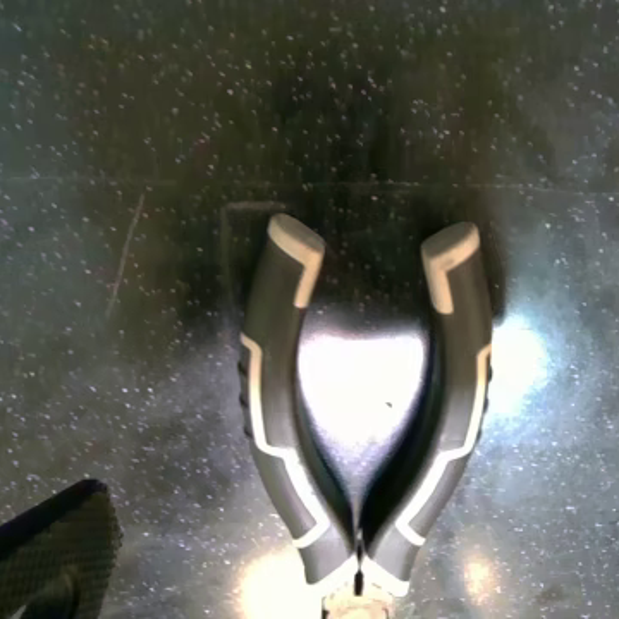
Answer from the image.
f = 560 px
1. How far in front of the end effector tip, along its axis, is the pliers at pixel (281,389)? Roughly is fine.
1 inch.
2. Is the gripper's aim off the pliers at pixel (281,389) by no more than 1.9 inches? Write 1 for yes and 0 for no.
1
